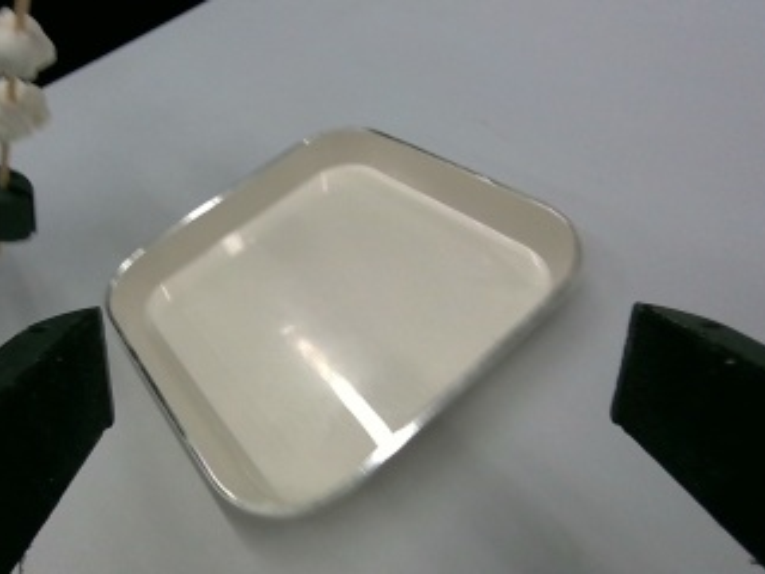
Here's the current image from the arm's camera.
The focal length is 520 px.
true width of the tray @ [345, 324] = 150 millimetres.
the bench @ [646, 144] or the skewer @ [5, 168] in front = The skewer.
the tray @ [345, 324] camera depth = 198 millimetres.
